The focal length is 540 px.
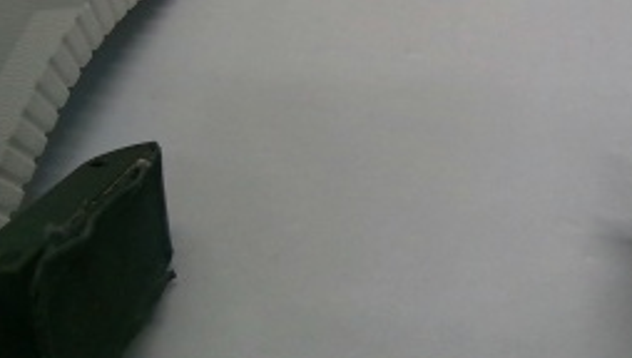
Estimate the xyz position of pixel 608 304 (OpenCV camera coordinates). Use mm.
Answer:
(52, 22, 93)

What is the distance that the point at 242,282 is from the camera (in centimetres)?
10.1

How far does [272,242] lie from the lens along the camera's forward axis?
0.343 ft

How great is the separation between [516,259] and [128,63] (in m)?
0.099

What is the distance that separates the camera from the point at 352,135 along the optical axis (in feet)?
0.383

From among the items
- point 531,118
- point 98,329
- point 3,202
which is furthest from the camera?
point 531,118

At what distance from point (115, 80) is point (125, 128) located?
0.015 metres

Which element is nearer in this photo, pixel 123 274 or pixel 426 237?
pixel 123 274

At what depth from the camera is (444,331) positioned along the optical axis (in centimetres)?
9.3

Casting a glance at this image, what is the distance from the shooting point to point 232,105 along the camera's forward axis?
12.3cm

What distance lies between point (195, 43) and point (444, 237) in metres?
0.078

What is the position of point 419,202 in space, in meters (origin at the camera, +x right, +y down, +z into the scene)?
(0.021, 0.005, 0.107)

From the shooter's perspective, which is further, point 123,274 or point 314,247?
point 314,247

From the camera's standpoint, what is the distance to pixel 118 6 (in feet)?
0.388

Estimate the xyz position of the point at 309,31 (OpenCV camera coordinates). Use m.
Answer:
(-0.001, -0.038, 0.135)

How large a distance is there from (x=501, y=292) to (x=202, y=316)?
0.053 m

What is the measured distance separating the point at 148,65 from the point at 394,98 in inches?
2.36

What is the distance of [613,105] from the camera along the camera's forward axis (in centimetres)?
11.6

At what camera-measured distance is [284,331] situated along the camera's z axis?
3.76 inches

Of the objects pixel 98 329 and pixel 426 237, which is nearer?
pixel 98 329

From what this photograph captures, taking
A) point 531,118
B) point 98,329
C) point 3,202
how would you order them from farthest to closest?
point 531,118, point 3,202, point 98,329

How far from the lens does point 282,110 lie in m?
0.122
